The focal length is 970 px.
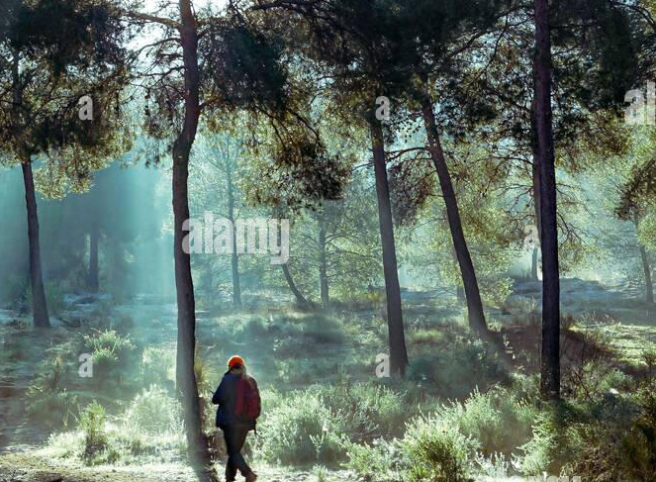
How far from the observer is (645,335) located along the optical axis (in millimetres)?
39167

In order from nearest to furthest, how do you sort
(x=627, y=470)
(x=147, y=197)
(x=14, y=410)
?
(x=627, y=470), (x=14, y=410), (x=147, y=197)

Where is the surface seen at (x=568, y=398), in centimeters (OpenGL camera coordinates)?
(410, -271, -1704)

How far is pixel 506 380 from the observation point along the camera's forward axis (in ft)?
75.8

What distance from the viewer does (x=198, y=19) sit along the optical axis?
59.6 feet

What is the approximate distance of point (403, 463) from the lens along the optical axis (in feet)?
47.9

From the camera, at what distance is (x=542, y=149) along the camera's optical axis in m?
17.6

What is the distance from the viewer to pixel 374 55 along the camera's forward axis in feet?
55.6

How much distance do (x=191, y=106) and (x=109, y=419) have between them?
8730 mm

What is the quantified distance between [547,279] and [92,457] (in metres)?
8.77

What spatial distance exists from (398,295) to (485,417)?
8352 mm

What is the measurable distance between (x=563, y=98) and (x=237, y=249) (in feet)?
129

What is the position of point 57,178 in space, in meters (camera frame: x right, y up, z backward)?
(-6.26, 1.45, -22.15)

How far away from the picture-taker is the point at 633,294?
73931 millimetres

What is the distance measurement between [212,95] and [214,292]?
49.6 meters

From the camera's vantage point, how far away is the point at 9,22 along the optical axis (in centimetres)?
1678

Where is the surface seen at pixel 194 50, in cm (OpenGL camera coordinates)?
(-247, 349, -1789)

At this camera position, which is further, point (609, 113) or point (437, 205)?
point (437, 205)

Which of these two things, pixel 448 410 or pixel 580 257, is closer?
pixel 448 410

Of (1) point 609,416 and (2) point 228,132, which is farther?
(2) point 228,132

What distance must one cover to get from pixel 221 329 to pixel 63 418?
16421mm

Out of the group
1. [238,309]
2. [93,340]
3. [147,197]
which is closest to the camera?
[93,340]

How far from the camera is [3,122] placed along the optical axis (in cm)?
1802
